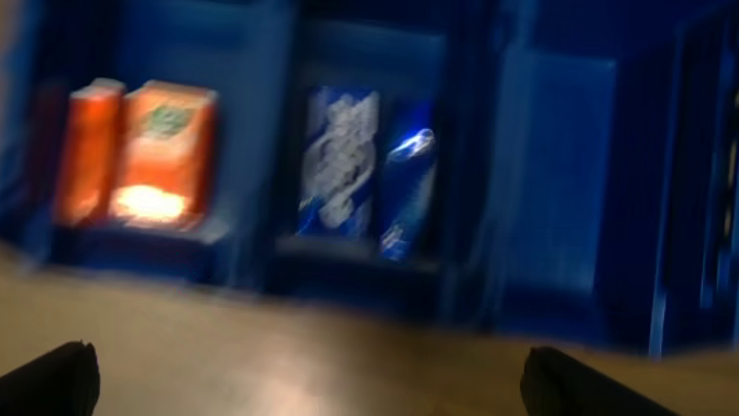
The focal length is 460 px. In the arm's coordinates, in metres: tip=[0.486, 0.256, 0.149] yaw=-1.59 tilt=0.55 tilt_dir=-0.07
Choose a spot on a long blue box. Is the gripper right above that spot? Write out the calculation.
Long blue box: at (577, 56)
Going straight down, the gripper lands at: (309, 284)
Gap right in the picture ≈ 0.152 m
Gap up in the picture ≈ 0.132 m
Picture right, in the arm's axes = (cos(yaw), sin(yaw)) = (cos(-1.59), sin(-1.59)) = (-0.019, -1.000)
Picture up, in the arm's axes = (-sin(yaw), cos(yaw)) = (1.000, -0.019)
Move = gap right * picture right + gap up * picture up = 0.152 * (-0.019, -1.000) + 0.132 * (1.000, -0.019) = (0.129, -0.155) m
New position = tip + move = (0.486, 0.256) + (0.129, -0.155) = (0.615, 0.101) m
Length of the move = sqrt(0.129^2 + (-0.155)^2) = 0.202 m
Lined up (within 0.02 m)? 0.202 >= 0.02, so no
